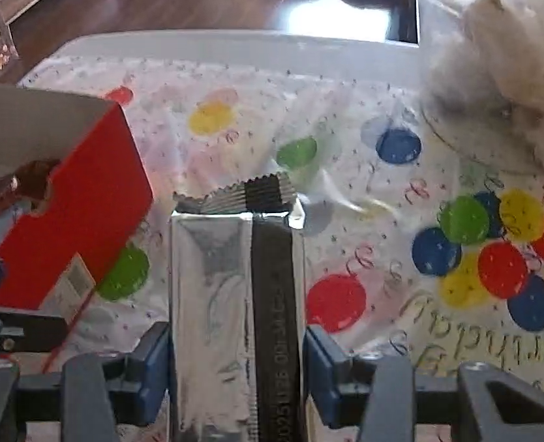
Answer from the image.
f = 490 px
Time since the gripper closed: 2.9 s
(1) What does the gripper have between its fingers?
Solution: a shiny silver and black packet
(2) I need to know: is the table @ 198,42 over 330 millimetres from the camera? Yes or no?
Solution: Yes
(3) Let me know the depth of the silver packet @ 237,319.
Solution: Roughly 134 millimetres
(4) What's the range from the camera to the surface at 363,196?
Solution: Roughly 404 millimetres
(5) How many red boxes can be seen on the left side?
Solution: one
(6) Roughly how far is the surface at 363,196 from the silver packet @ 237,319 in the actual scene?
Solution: Roughly 288 millimetres
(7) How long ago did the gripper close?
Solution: 2.9 s
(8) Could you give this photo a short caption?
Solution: A robot gripper holds a shiny wrapped packet above a colorful polka-dot tablecloth.
